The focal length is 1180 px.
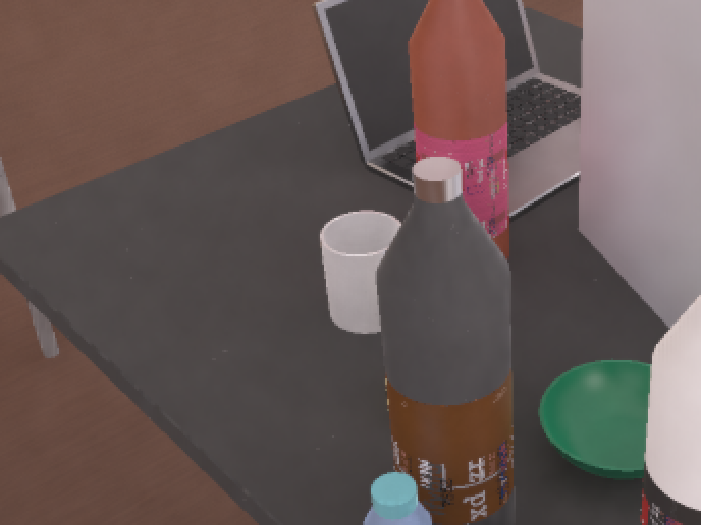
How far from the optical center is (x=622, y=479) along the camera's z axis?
0.915 meters

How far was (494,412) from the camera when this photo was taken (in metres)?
0.795

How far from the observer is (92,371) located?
2162 mm

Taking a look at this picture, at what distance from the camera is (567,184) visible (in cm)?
127.3

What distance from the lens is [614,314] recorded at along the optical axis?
1.088 meters

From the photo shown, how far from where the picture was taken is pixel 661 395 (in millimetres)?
662

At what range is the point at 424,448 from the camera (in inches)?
31.78
